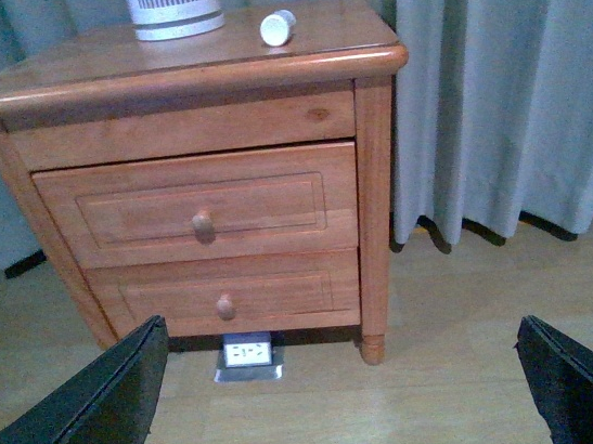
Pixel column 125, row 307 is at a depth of 0.64 m.
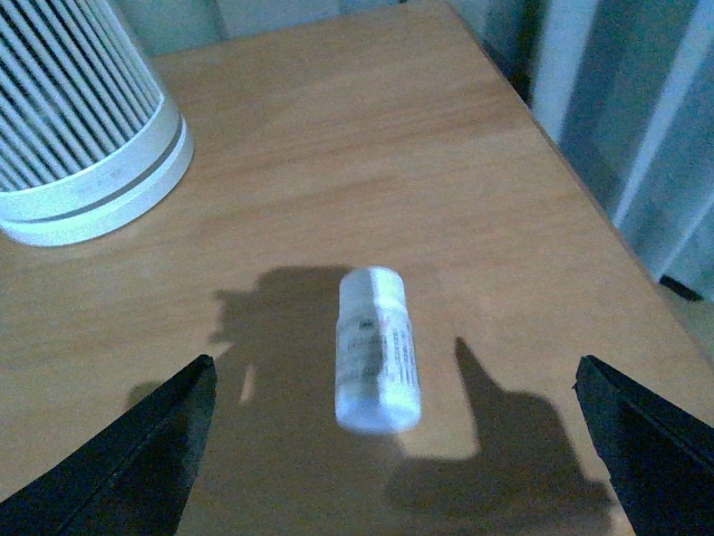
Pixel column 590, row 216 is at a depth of 0.22 m.
